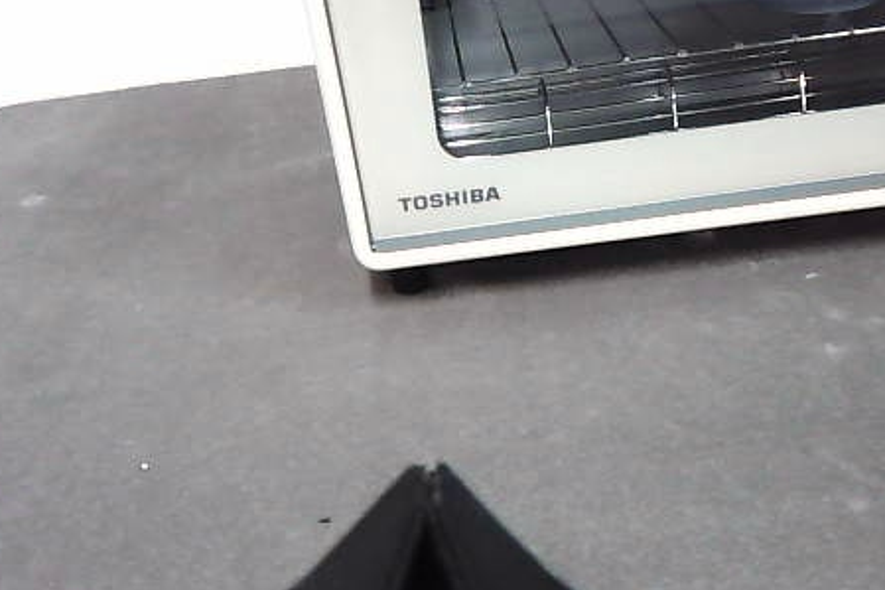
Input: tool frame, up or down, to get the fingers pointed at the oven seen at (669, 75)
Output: Up.
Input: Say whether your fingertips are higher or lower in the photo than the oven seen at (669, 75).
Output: Lower.
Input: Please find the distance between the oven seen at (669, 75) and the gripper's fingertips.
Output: 26.5 cm.
